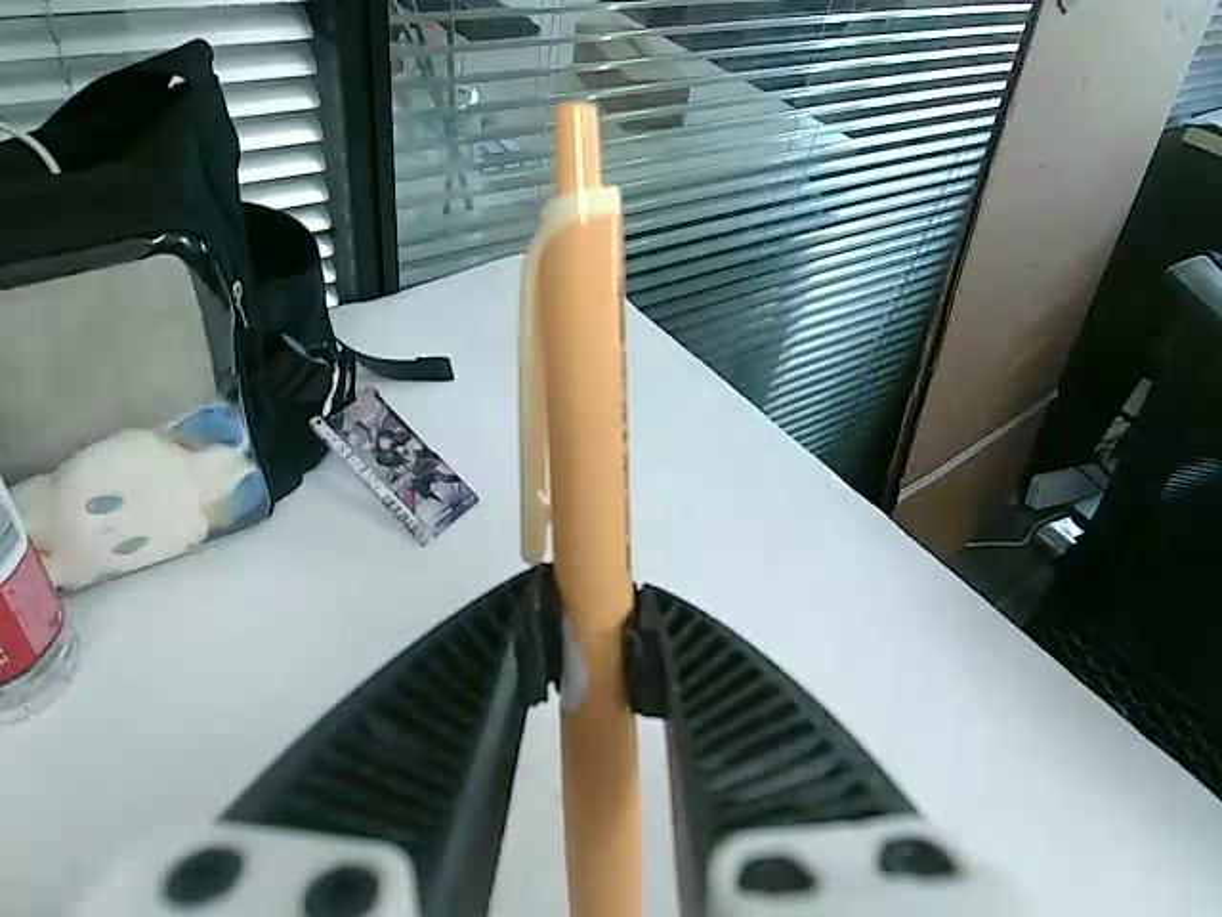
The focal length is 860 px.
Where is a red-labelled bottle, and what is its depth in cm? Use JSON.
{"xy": [23, 631], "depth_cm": 37.8}
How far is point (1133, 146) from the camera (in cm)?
108.4
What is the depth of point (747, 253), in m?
0.928
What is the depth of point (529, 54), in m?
0.664
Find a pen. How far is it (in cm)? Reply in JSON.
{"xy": [583, 383], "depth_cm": 12.5}
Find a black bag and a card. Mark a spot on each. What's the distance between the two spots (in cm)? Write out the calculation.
Black bag: pixel (153, 287), depth: about 39.2 cm
Card: pixel (392, 469), depth: about 51.9 cm
Difference across the image: about 11.1 cm
Depth difference = 51.9 - 39.2 = 12.7 cm
Distance = sqrt(difference across the image^2 + depth difference^2) = sqrt(11.1^2 + 12.7^2) = 16.9 cm
